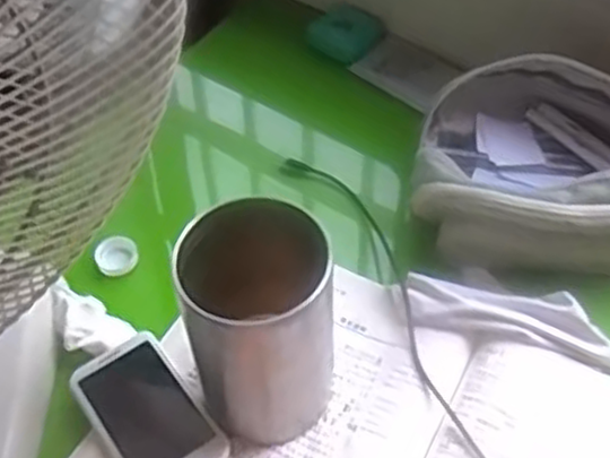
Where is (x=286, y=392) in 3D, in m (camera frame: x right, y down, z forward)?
(-0.011, 0.099, 0.496)

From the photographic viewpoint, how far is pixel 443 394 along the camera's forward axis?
54.6 centimetres

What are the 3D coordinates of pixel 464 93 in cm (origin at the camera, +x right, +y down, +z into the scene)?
(13.4, -11.4, 67.9)

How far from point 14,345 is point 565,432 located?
37.0cm

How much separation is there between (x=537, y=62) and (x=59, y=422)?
1.520 feet

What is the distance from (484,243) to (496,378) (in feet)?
0.361

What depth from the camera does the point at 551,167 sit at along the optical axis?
676 mm

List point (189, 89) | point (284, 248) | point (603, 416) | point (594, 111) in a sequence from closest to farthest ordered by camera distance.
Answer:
point (284, 248) < point (603, 416) < point (594, 111) < point (189, 89)

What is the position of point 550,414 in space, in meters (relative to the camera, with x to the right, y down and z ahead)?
(0.162, 0.122, 0.536)

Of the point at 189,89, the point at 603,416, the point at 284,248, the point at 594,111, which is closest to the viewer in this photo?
the point at 284,248

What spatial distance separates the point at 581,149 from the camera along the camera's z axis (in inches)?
27.15

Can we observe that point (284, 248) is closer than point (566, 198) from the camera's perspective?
Yes

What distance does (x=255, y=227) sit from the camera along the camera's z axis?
477mm

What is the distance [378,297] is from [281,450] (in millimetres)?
138

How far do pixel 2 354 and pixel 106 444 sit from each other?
0.091 metres

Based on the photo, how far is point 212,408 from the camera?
533 mm

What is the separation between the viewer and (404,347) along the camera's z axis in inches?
22.29

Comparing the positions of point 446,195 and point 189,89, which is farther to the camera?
point 189,89

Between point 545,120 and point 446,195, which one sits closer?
point 446,195

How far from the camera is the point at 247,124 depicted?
153.7 cm

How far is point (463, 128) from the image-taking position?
686 mm

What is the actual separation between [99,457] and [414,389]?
0.210m

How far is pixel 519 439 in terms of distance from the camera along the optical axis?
52.3 cm
